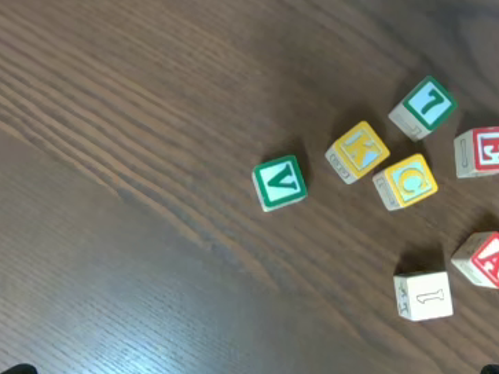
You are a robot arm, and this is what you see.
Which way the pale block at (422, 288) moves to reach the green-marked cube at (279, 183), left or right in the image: left.
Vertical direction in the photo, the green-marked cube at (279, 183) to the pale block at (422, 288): down.
